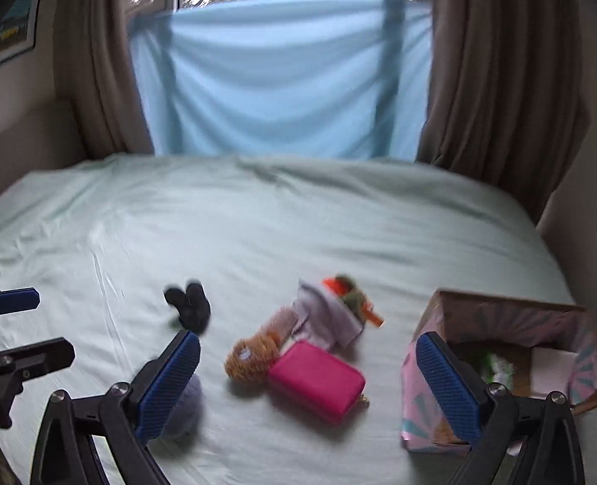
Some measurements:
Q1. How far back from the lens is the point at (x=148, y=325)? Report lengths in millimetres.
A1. 337 mm

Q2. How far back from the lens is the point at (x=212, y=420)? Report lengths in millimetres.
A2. 239 mm

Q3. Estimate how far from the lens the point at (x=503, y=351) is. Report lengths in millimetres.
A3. 266 mm

